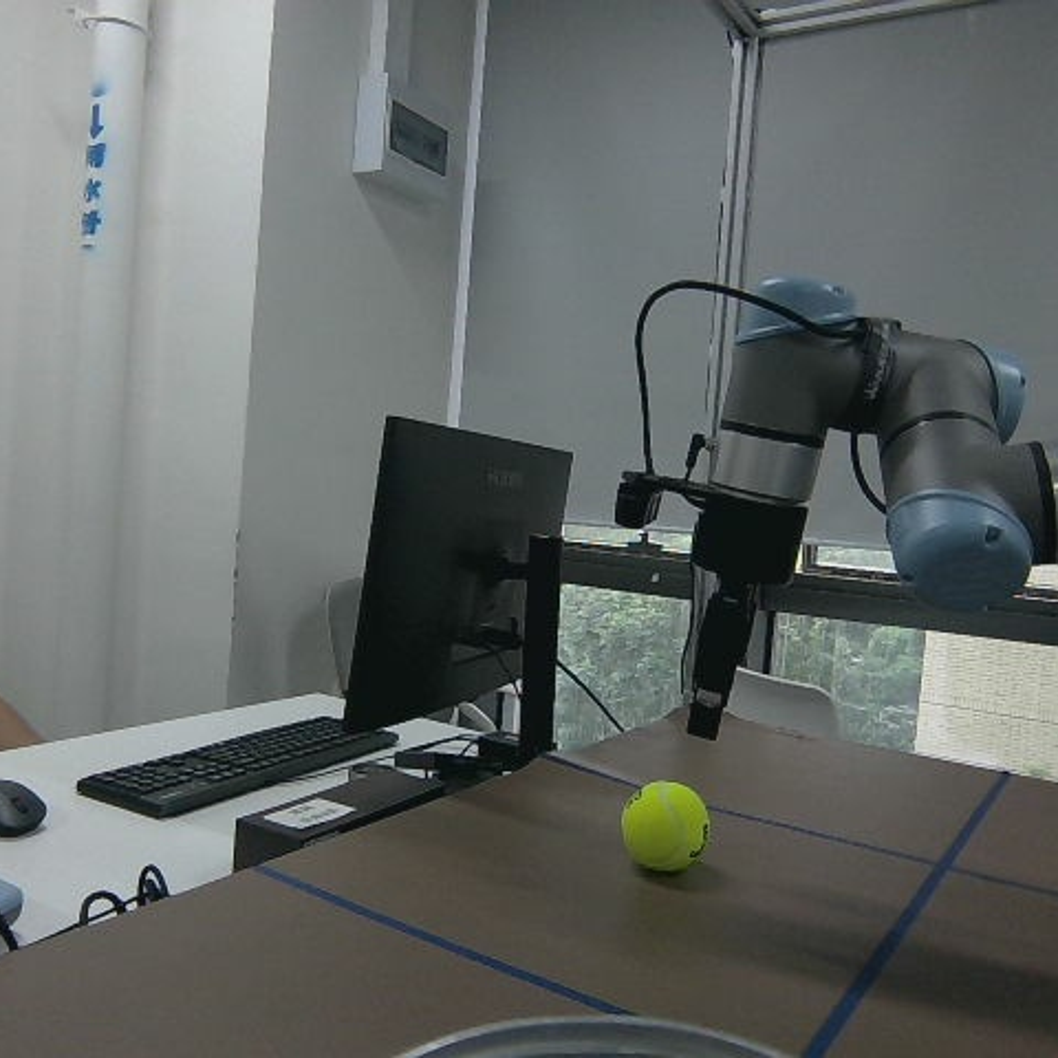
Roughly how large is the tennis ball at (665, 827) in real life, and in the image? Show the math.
Physical size ≈ 6.8 cm
Endpoints: (665, 781), (665, 871)
Apparent size = 871 - 781 = 90 px
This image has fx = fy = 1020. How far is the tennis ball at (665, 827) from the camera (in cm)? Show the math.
Depth = focal length * physical size / apparent size = 1020 * 6.8 / 90 = 77.1 cm
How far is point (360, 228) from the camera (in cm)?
250.0
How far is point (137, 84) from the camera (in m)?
2.320
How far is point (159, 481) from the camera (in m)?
2.313
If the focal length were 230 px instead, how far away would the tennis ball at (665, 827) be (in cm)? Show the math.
Depth = focal length * physical size / apparent size = 230 * 6.8 / 90 = 17.4 cm
